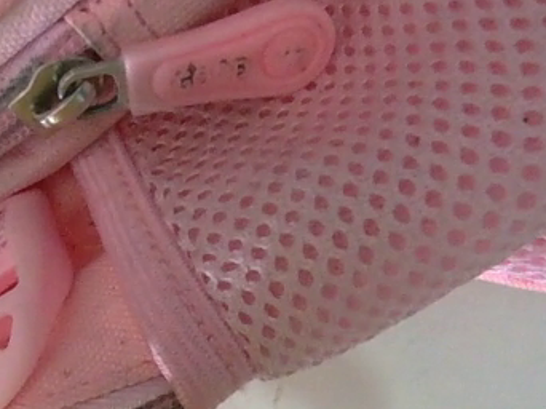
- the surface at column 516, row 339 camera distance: 5.9 inches
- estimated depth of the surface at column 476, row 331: 6.0 inches
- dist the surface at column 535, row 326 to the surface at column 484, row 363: 0.5 inches
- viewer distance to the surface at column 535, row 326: 5.9 inches
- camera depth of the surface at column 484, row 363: 6.0 inches
